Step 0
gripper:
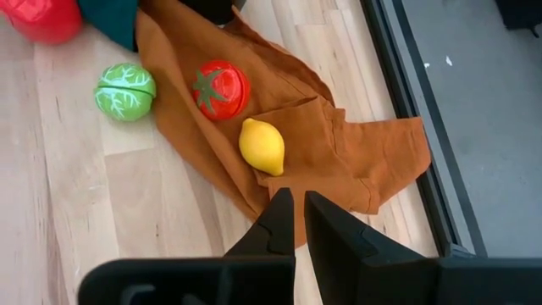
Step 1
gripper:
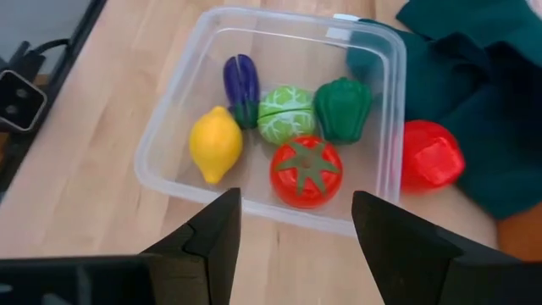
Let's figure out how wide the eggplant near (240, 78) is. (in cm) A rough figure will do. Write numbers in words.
three centimetres
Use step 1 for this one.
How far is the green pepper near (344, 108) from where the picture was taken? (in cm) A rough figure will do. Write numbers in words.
twenty-two centimetres
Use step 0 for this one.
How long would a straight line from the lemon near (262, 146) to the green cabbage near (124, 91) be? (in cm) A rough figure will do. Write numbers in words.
thirteen centimetres
